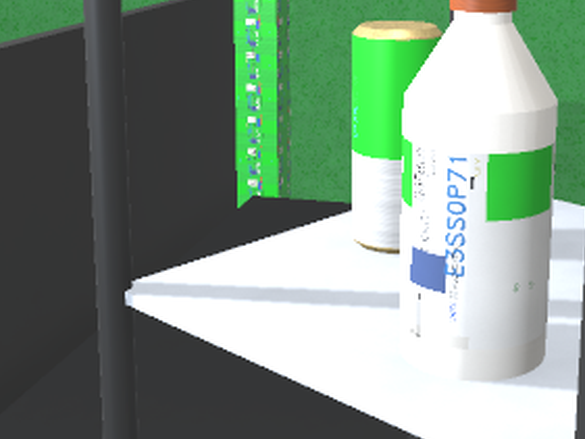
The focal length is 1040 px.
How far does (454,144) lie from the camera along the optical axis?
43.6cm

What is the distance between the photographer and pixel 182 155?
5.032 ft

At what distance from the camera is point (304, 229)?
26.26 inches

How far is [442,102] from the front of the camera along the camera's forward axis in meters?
0.435

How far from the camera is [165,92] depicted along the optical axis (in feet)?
4.771

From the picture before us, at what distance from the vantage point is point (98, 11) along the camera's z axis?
52.4cm

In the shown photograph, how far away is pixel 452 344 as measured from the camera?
1.519ft
